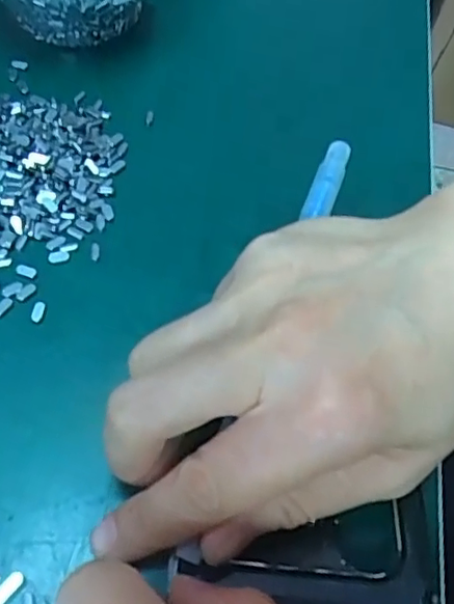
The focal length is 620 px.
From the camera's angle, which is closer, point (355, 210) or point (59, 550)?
point (59, 550)

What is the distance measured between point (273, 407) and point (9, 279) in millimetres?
124

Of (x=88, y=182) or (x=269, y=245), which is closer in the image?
(x=269, y=245)

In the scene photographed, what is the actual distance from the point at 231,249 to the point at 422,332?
0.343 ft

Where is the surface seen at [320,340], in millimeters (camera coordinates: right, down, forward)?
(23, 10, 158)

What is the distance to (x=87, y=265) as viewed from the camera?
239 millimetres

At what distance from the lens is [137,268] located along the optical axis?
244 mm

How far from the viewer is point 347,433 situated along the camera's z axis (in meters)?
0.15

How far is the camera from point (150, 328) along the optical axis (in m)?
0.23

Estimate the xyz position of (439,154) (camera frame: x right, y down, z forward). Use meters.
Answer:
(0.456, -0.319, 1.344)

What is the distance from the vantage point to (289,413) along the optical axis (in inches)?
6.07

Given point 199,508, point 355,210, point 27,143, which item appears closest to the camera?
point 199,508

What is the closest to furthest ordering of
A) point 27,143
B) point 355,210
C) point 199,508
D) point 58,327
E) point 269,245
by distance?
point 199,508 → point 269,245 → point 58,327 → point 27,143 → point 355,210

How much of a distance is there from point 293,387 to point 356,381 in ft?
0.05

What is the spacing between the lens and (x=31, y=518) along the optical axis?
0.19m

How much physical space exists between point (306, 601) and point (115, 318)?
4.49 inches

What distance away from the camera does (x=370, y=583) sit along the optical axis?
18.6 centimetres

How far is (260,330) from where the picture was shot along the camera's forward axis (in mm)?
162

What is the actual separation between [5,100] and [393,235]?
18.6 cm

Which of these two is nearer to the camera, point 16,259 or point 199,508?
point 199,508

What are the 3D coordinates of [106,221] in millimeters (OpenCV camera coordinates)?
(-49, -33, 249)

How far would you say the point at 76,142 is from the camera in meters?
0.26
